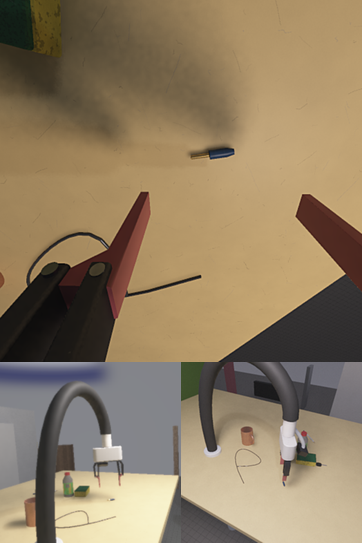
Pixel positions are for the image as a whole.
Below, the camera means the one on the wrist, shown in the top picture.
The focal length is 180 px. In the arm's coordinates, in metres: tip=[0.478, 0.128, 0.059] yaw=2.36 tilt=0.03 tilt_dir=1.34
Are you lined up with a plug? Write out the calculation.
Plug: pixel (216, 153)
Where the gripper would land: (209, 160)
Offset right in the image ~ 0.005 m
Offset up in the image ~ 0.011 m
Image right, in the arm's axes = (cos(yaw), sin(yaw)) = (cos(2.36), sin(2.36)) = (-0.710, 0.704)
Image up, in the arm's axes = (-sin(yaw), cos(yaw)) = (-0.704, -0.710)
Move = offset right * image right + offset up * image up = 0.005 * (-0.710, 0.704) + 0.011 * (-0.704, -0.710) = (-0.011, -0.004) m
New position = tip + move = (0.478, 0.128) + (-0.011, -0.004) = (0.467, 0.124) m
Distance to move = sqrt((-0.011)**2 + (-0.004)**2) = 0.012 m
Lined up (within 0.02 m)? 0.012 < 0.02, so yes
